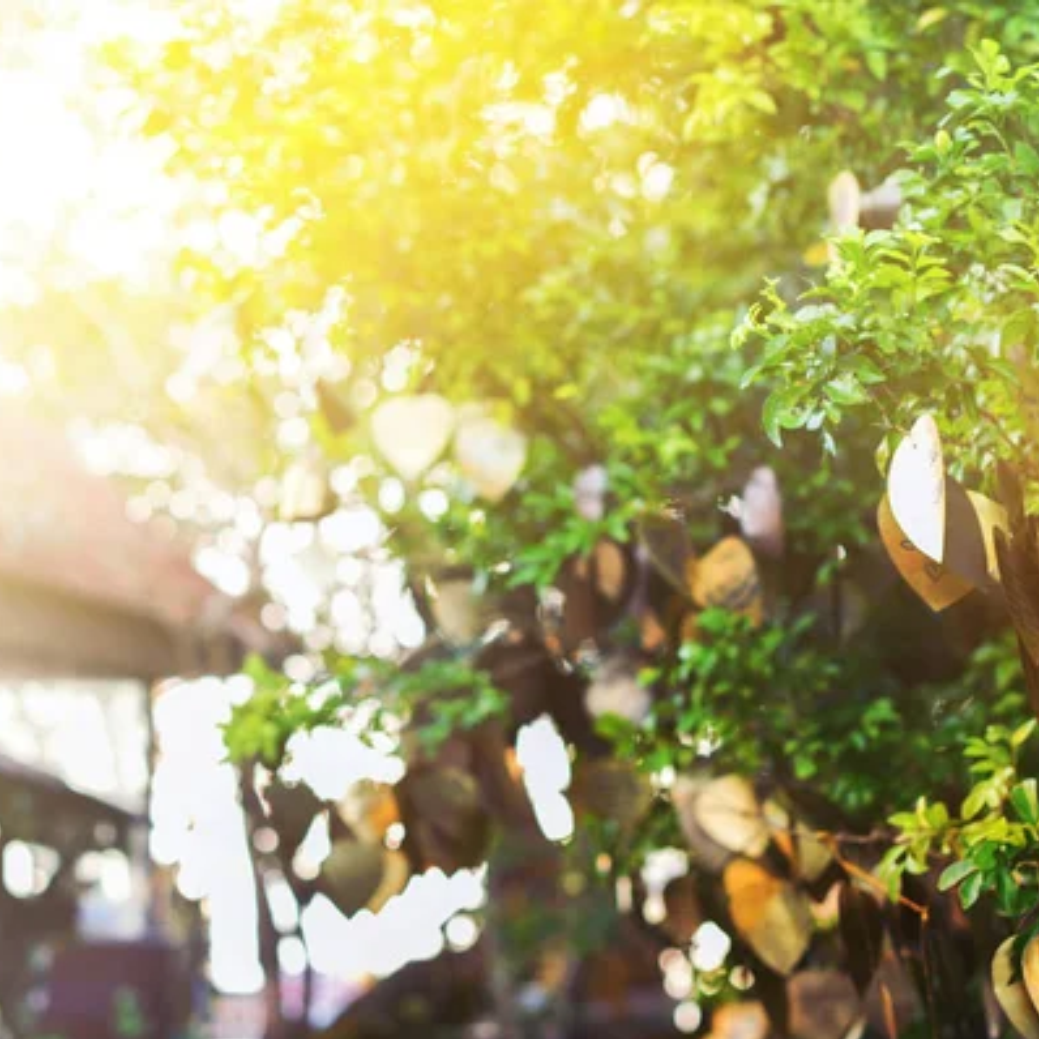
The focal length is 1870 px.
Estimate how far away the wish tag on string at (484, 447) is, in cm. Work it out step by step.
Opposite edges: (487, 407), (487, 500)
True size ≈ 24.2 cm
Size in pixels = 500 - 407 = 93 px
Depth = focal length * true size / size in pixels = 1870 * 24.2 / 93 = 486.6 cm
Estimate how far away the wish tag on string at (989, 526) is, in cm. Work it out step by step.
Opposite edges: (976, 491), (999, 580)
True size ≈ 15.1 cm
Size in pixels = sqrt((999 - 976)^2 + (580 - 491)^2) = 92 px
Depth = focal length * true size / size in pixels = 1870 * 15.1 / 92 = 306.9 cm
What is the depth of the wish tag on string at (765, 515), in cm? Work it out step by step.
Opposite edges: (763, 465), (763, 553)
True size ≈ 20.8 cm
Size in pixels = 553 - 465 = 88 px
Depth = focal length * true size / size in pixels = 1870 * 20.8 / 88 = 442.0 cm
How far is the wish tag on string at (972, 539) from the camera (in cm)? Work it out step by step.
Opposite edges: (949, 477), (985, 587)
True size ≈ 18.7 cm
Size in pixels = sqrt((985 - 949)^2 + (587 - 477)^2) = 116 px
Depth = focal length * true size / size in pixels = 1870 * 18.7 / 116 = 301.5 cm
